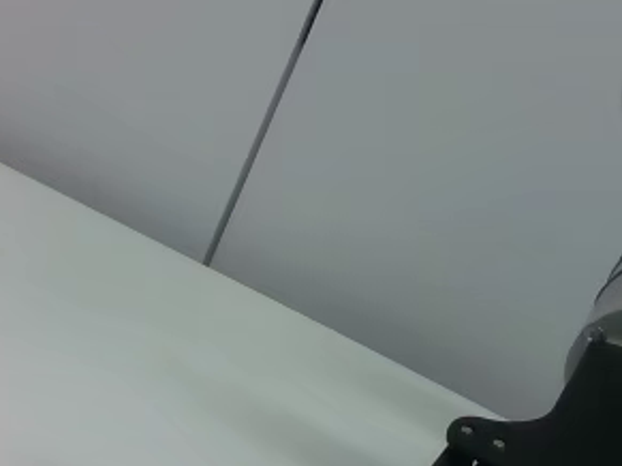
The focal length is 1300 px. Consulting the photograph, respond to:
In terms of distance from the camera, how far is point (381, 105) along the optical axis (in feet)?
2.865

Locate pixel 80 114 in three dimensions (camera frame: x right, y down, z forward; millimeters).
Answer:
(-162, -83, 918)

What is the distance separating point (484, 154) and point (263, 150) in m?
0.149

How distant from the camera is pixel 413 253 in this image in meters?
0.887

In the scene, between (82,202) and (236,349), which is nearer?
(236,349)

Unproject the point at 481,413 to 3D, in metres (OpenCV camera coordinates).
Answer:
(0.111, 0.118, 0.844)

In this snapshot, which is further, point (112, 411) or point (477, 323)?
point (477, 323)

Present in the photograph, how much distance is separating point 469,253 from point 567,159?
0.089m

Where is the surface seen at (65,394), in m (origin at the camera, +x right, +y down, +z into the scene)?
(-0.113, 0.074, 0.591)

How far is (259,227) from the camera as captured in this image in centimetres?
90.5

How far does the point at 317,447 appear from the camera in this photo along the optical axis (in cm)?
66.5

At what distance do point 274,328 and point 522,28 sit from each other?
0.247 meters

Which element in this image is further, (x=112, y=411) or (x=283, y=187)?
(x=283, y=187)

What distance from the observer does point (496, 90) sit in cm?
85.6

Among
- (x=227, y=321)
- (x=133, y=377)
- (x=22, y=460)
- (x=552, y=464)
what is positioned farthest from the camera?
(x=227, y=321)

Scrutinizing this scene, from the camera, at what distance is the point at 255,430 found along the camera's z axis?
2.131 feet

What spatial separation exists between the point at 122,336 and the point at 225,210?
22.7 centimetres

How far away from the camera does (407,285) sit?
0.891 meters

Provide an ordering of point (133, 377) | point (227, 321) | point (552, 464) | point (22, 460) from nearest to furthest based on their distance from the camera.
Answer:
point (552, 464) → point (22, 460) → point (133, 377) → point (227, 321)

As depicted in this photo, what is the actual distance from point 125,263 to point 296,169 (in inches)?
5.71

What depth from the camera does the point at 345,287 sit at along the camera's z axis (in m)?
0.899

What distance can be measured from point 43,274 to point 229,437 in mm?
172

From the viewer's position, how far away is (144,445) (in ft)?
1.894
